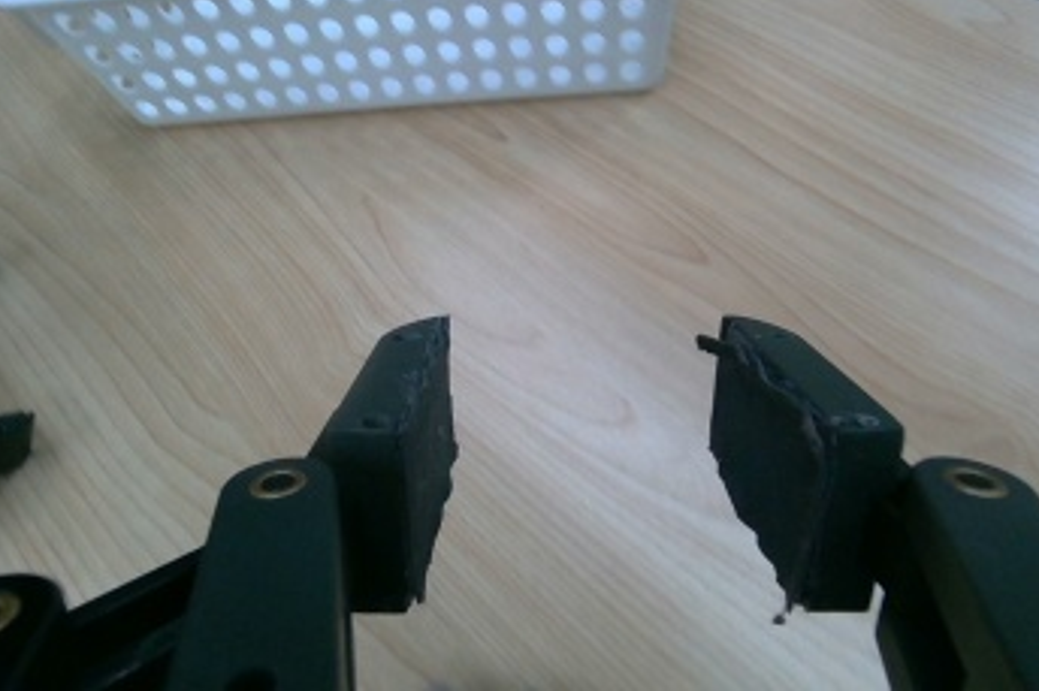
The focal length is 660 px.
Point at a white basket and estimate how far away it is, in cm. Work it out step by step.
Pixel: (212, 43)
Edges: (61, 45), (665, 45)
Size in pixels = 665 − 61 = 604 px
Physical size ≈ 23.6 cm
Distance = focal length × physical size / size in pixels = 660 × 23.6 / 604 = 25.8 cm
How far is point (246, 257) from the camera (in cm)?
26.3
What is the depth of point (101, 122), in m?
0.32
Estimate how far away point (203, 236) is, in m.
0.27
